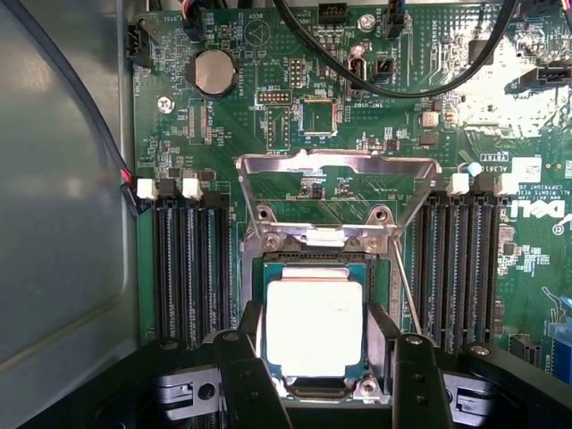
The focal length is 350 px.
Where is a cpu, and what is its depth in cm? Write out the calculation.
Location: (315, 326)
Edges: (313, 264), (314, 379)
Size in the image = sqrt((314 - 313)^2 + (379 - 264)^2) = 115 px
True size: about 4.7 cm
Depth = focal length * true size / size in the image = 350 * 4.7 / 115 = 14.3 cm
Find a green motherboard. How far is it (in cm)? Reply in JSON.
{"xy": [171, 144], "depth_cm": 17.1}
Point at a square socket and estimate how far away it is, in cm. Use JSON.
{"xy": [313, 242], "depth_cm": 16.3}
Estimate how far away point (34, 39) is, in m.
0.11
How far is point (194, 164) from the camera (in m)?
0.17
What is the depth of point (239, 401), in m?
0.07
